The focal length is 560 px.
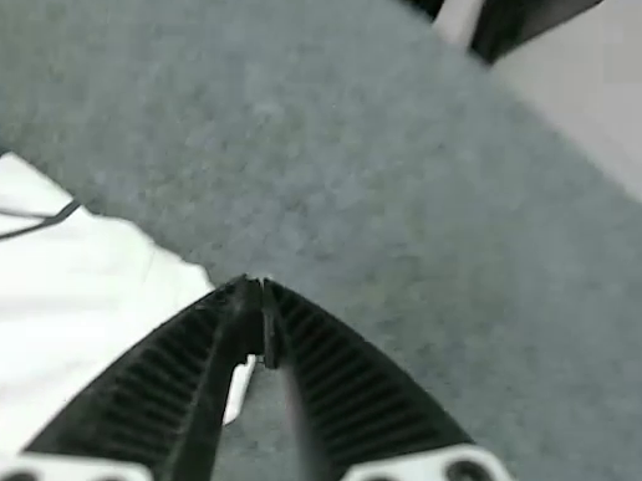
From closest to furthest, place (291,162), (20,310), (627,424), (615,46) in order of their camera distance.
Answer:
(20,310), (291,162), (627,424), (615,46)

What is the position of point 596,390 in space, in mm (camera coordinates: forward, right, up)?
(385, 180, -98)

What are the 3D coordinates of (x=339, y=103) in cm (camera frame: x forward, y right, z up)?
(31.8, 1.0, 7.8)

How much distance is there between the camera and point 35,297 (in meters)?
0.237

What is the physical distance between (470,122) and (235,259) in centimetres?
17.3

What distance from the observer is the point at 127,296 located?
0.813 ft

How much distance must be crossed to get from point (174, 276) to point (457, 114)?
0.201 metres

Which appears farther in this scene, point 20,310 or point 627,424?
point 627,424

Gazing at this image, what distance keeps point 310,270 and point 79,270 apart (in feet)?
0.385

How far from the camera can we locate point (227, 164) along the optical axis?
0.290 metres

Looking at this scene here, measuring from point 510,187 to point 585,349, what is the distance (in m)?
0.119

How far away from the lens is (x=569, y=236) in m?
0.384

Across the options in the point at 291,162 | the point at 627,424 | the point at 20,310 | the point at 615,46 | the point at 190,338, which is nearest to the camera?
the point at 190,338

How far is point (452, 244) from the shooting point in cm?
34.4

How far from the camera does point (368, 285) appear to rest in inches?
12.57

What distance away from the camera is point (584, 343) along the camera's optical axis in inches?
15.07

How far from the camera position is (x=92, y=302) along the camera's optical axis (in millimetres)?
242

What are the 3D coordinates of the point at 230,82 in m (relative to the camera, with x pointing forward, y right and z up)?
(0.293, -0.047, 0.083)

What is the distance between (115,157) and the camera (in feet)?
0.881

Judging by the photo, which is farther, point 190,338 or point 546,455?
point 546,455

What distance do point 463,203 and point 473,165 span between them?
0.99 inches

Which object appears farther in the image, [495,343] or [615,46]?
[615,46]

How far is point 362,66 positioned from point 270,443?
21.2 centimetres
